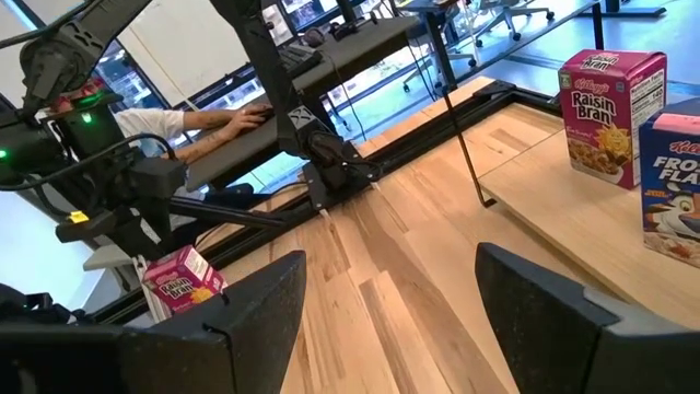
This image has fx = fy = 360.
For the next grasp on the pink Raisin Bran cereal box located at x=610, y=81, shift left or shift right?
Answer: Easy: right.
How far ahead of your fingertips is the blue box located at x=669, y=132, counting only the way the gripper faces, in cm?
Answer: About 12.9 centimeters.
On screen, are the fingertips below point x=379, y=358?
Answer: No.
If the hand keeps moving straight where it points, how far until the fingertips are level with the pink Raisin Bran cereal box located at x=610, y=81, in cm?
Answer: Looks like 22.6 centimeters.
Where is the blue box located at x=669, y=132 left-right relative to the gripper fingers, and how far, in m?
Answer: About 0.189 meters to the right, I think.
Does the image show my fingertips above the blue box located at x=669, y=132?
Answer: No.
